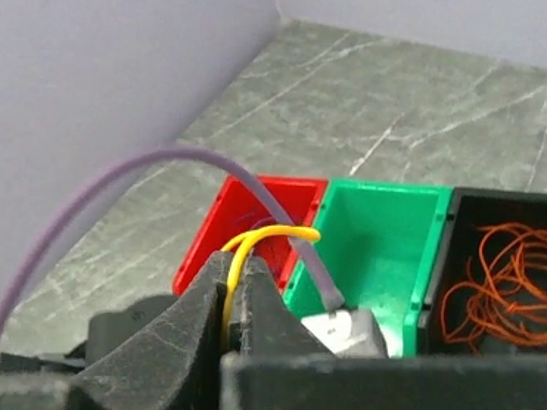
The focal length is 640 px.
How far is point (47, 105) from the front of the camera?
0.774m

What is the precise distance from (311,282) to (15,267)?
42.8 centimetres

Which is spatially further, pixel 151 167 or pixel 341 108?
pixel 151 167

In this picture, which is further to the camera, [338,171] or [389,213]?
[338,171]

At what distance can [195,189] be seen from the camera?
2.686 ft

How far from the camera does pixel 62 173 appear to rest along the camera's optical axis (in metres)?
0.818

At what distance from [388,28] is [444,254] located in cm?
43.3

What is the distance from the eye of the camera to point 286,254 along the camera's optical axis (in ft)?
2.239

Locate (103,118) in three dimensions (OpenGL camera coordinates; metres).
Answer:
(-0.223, 0.114, -0.836)

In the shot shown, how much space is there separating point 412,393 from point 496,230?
560 mm

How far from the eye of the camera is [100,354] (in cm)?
32.6

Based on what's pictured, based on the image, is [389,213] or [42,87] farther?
[42,87]

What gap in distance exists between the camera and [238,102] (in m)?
0.902

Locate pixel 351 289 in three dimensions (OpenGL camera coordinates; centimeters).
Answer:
(7.7, -8.3, -63.6)

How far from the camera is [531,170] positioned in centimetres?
65.2

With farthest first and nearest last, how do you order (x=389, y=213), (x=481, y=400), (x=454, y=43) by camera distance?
(x=454, y=43) > (x=389, y=213) > (x=481, y=400)

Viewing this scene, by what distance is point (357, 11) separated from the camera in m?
0.880

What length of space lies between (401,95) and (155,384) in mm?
751

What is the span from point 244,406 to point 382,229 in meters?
0.617

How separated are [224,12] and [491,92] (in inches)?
15.83

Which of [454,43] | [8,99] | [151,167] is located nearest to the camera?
[8,99]

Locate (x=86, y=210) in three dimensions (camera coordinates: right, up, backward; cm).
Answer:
(-24.8, -0.6, -84.4)

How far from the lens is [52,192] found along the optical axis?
0.816 metres
